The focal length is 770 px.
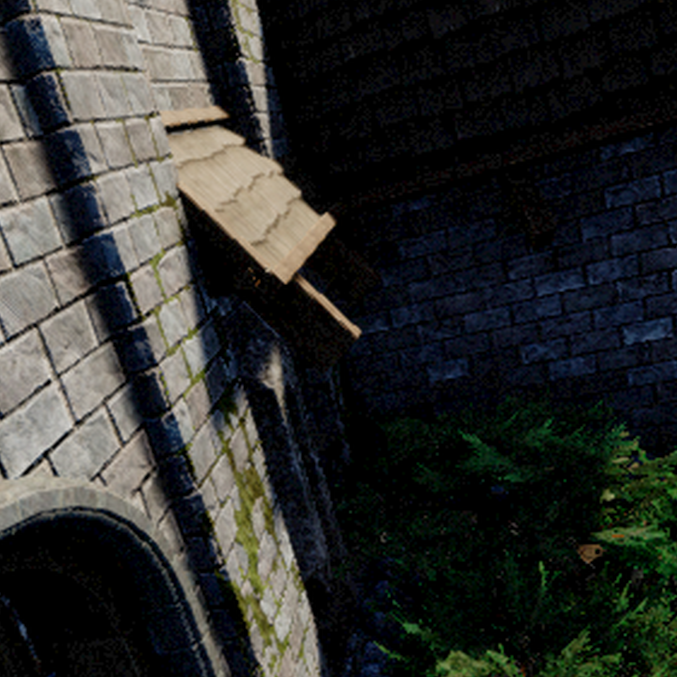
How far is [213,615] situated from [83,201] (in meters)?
1.83

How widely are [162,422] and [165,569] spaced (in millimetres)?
620

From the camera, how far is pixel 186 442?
10.3 feet

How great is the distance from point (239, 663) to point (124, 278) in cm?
180

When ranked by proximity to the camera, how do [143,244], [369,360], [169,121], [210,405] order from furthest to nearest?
[369,360], [169,121], [210,405], [143,244]

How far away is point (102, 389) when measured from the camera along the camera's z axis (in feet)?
9.03

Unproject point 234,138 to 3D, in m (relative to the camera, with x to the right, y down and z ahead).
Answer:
(-0.73, -1.30, 5.35)

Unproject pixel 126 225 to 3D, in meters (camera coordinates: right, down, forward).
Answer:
(-0.85, -0.43, 3.03)

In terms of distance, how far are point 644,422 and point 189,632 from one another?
5.28 m

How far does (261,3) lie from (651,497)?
5089mm

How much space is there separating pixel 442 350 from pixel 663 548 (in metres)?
2.38

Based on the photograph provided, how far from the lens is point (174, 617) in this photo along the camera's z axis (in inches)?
108

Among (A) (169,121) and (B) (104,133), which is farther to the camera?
(A) (169,121)

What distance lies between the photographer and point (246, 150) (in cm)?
546

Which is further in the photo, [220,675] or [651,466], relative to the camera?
[651,466]

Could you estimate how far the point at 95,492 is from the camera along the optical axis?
2.28 metres

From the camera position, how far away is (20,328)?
2328mm

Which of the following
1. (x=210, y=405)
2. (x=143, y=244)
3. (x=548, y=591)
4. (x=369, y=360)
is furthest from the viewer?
(x=369, y=360)

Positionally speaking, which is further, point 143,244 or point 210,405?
point 210,405

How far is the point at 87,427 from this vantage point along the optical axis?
8.49 ft

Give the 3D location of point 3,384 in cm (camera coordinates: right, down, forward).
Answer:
(-100, 14, 217)

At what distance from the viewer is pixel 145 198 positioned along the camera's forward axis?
10.8ft

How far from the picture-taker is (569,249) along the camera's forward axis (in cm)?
670
